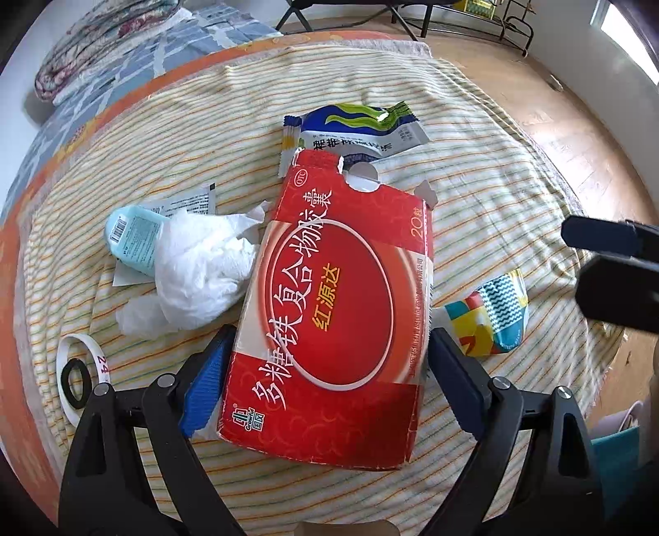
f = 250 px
Distance from camera to the blue-and-green wrapper at (363,130) minus distance to the pale blue bottle at (134,239): what is it in inches?
Answer: 1.1 inches
Distance from camera to the spot at (378,123) minus distance to the red medicine box at (330,305): what is it in inches?
Answer: 2.1 inches
Distance from camera to the spot at (434,73) minus distance to the spot at (428,417): what is it in inches?
Answer: 5.1 inches
I'm wondering how far the blue-and-green wrapper at (363,130) is from the pale blue bottle at (134,239). Give it in inches.
Answer: 6.3 inches
How much farther off is the spot at (310,47) than the spot at (192,424) in inches?
Answer: 6.7 inches
Which has the larger depth value, the spot at (163,198) or the spot at (378,92)?
Answer: The spot at (378,92)
